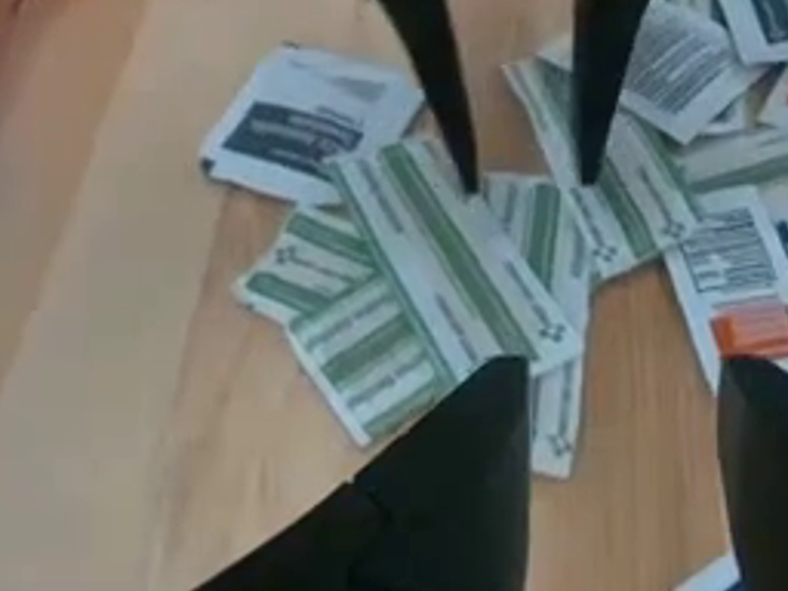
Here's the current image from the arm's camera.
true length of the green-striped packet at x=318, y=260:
0.03 m
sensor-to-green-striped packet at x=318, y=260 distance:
0.27 m
